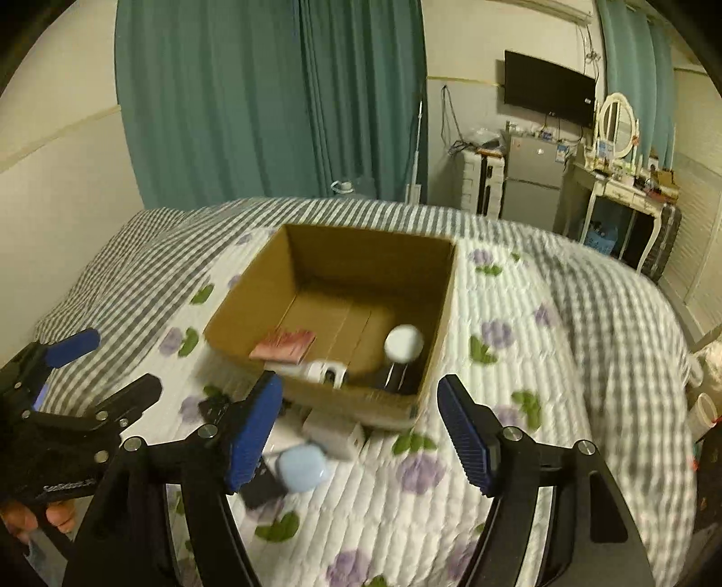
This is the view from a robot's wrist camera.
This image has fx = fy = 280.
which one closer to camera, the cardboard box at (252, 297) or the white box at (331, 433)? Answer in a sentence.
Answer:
It's the white box.
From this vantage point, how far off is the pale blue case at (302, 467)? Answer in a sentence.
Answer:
It's about 9.4 inches away.
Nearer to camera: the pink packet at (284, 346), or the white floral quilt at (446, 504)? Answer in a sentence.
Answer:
The white floral quilt is closer to the camera.
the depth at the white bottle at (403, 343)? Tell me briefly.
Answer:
Looks like 10.1 inches.
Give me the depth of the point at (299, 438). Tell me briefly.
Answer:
10.4 inches from the camera.
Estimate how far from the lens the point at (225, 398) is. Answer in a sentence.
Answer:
The camera is 11.8 inches from the point at (225, 398).
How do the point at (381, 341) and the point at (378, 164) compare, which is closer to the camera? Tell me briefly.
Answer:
The point at (381, 341), I think.
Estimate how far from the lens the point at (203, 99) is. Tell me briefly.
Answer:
Close to 35.9 inches.
